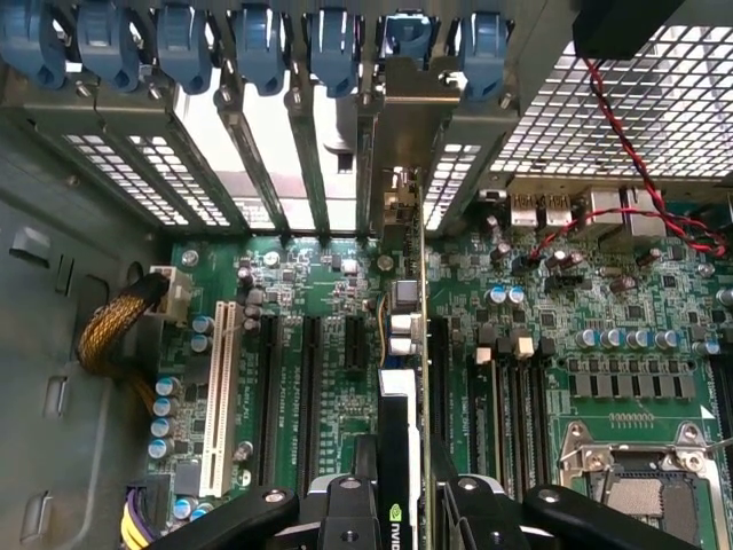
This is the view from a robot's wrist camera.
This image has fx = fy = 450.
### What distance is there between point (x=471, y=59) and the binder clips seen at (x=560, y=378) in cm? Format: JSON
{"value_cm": null}

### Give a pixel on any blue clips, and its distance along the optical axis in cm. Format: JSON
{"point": [333, 47], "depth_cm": 12}

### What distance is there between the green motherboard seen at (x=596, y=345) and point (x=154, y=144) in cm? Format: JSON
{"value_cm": 22}

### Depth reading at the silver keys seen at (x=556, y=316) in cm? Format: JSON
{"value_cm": null}

